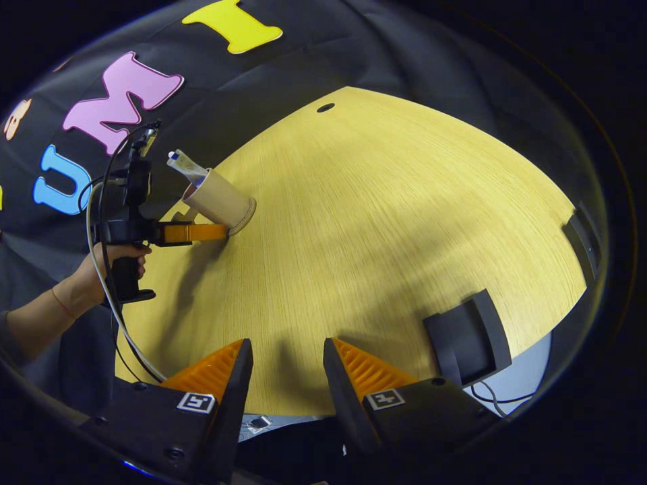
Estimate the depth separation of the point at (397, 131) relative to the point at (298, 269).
1.6in

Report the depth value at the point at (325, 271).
7.8in

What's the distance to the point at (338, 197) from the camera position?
9.7in

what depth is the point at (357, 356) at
4.5in

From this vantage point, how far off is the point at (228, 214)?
12.3in

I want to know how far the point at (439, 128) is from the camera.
8.7in

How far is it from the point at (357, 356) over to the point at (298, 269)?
4.8in

